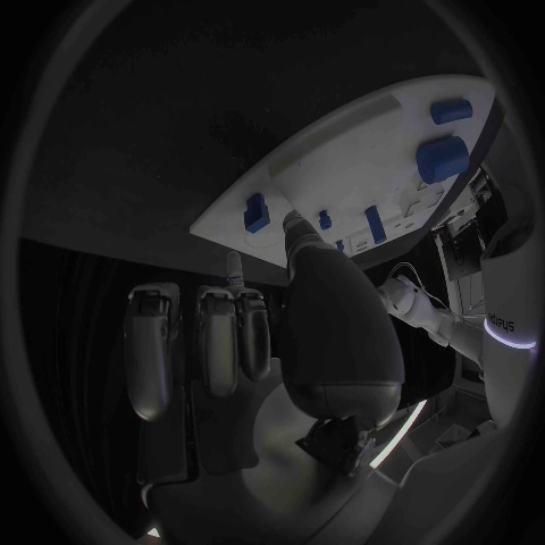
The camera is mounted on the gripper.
Input: Along the viewing direction, how far away is pixel (313, 168)? [cm]
Output: around 10.6 cm
Input: Do you think pixel (214, 258) or pixel (228, 168) is closer to the camera?
Output: pixel (228, 168)
Input: How far away does pixel (403, 250) sit from the point where this was shot? [cm]
Output: around 50.1 cm
Input: which is nearer, pixel (333, 139) or pixel (258, 175)
Output: pixel (333, 139)
Input: Is the separation between pixel (352, 154) and the camera under 6 cm? Yes or no?
Output: no
Input: need distance pixel (214, 258) to pixel (403, 250)
[cm]
Output: around 71.9 cm
